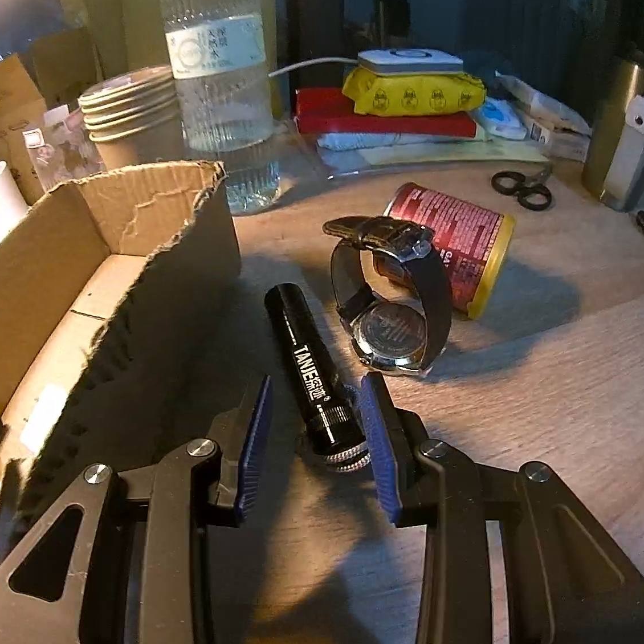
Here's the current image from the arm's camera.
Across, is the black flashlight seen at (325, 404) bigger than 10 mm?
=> Yes
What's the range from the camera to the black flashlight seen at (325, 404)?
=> Along the camera's viewing axis, the black flashlight seen at (325, 404) is 12.9 cm out.
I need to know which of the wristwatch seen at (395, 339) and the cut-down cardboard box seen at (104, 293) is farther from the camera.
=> When the wristwatch seen at (395, 339) and the cut-down cardboard box seen at (104, 293) are compared by camera distance, the farther is the cut-down cardboard box.
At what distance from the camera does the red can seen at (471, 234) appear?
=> From the lens, the red can seen at (471, 234) is about 14.7 cm away.
